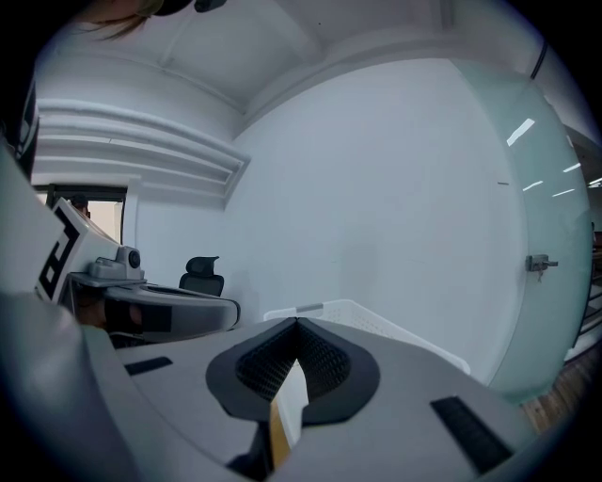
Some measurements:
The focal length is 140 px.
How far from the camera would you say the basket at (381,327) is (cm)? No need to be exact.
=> Roughly 29cm.
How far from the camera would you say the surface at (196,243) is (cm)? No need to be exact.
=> Roughly 131cm.
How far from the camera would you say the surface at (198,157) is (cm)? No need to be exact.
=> Roughly 106cm.
